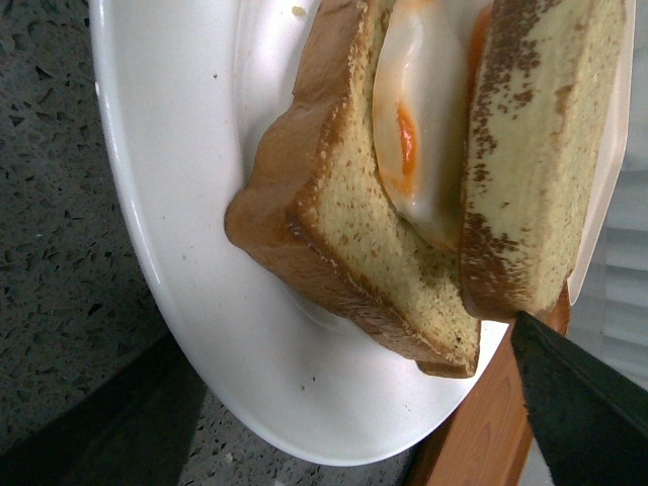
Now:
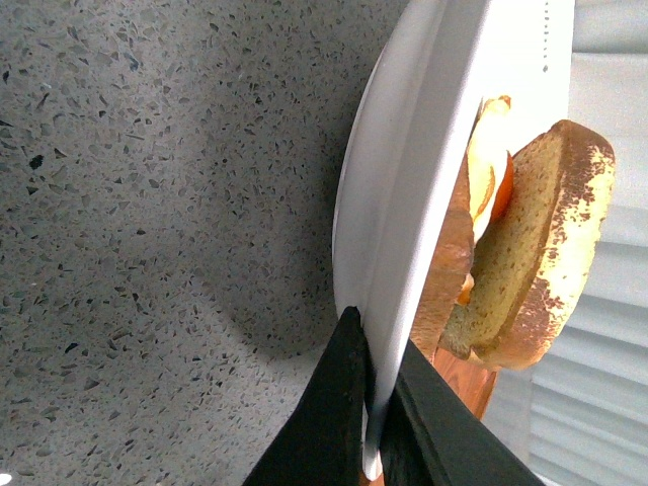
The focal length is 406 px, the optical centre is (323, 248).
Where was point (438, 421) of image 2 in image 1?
on the gripper
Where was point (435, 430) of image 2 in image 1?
on the gripper
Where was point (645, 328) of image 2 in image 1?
out of view
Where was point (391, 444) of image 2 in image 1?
on the gripper
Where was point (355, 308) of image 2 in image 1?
on the gripper
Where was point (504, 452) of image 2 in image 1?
on the gripper
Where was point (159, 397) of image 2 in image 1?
hidden
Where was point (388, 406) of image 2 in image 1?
on the gripper
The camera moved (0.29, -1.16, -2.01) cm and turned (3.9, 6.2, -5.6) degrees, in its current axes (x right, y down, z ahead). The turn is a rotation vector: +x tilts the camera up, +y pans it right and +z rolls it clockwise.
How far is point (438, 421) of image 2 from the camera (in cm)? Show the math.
In image 1: it moves with the camera, so can't triangulate
Estimated depth ≈ 6.5 cm
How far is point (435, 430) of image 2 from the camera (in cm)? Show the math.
In image 1: it moves with the camera, so can't triangulate
Estimated depth ≈ 6.3 cm
